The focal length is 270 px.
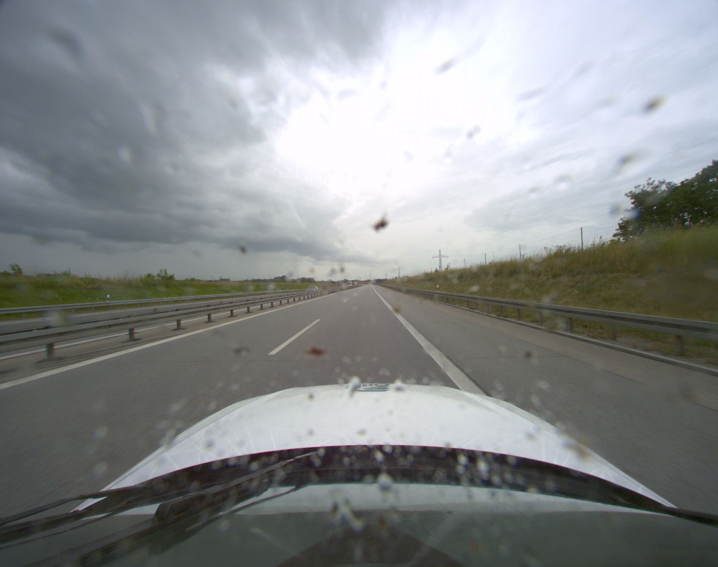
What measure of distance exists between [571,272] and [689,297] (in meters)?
5.44

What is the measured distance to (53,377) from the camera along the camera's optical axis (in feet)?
15.1

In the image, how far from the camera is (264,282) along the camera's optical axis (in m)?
63.6

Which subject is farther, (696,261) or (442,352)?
(696,261)

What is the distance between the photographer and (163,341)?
7.55 meters

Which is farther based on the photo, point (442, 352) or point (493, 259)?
point (493, 259)

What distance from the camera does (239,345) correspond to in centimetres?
683

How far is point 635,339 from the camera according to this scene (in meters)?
6.03

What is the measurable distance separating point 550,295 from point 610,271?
206cm

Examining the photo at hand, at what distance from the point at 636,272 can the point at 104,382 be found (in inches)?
556

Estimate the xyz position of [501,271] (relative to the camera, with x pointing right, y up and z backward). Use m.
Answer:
(9.53, 0.70, -18.62)

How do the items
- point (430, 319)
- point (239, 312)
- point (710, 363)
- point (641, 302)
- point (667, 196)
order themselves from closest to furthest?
1. point (710, 363)
2. point (641, 302)
3. point (430, 319)
4. point (239, 312)
5. point (667, 196)

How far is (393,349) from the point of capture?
20.3 feet

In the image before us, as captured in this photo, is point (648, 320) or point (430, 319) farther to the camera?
point (430, 319)

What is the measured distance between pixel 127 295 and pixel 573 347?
110 ft

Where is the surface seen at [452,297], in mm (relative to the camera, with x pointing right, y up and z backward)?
(6027, -1033, -18355)

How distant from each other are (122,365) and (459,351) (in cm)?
691

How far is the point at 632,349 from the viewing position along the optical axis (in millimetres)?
5597

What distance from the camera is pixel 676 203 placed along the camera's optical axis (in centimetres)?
2918

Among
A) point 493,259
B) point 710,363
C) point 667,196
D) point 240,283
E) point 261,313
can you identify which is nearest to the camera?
point 710,363

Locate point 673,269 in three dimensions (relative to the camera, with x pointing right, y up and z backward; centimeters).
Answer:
(897, 35, -779)

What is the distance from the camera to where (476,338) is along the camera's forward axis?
7.18 metres

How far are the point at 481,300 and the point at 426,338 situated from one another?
7504 mm
